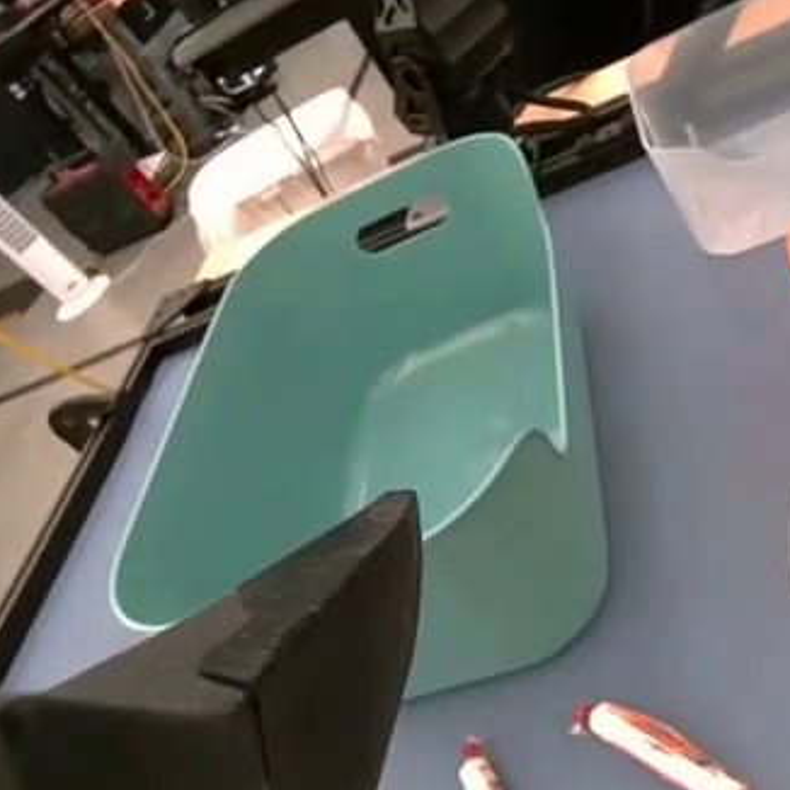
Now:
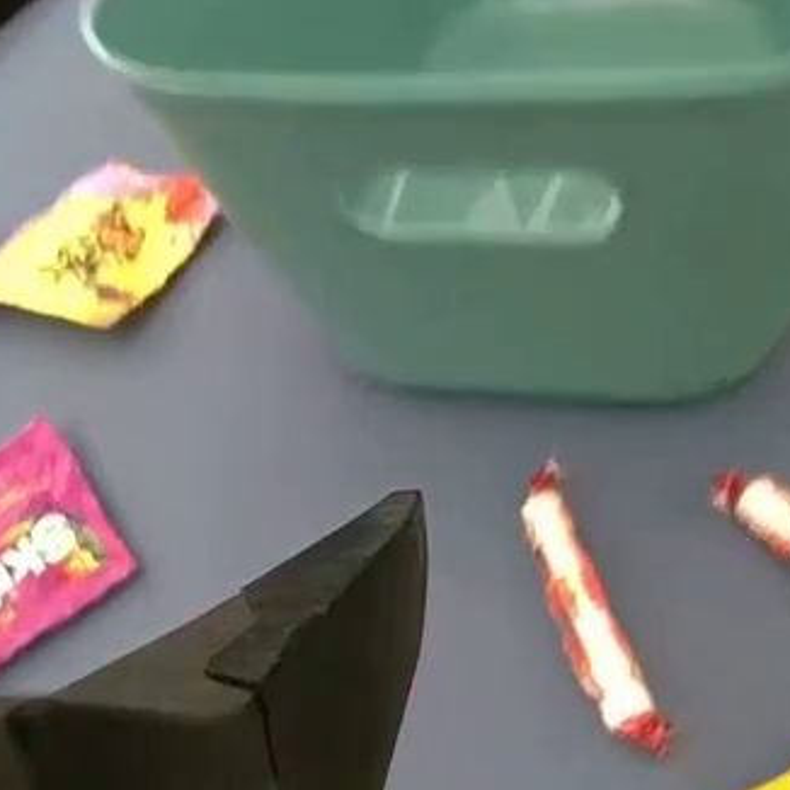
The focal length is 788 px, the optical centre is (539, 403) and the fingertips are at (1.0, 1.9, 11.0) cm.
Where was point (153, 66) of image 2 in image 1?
[160, 624]
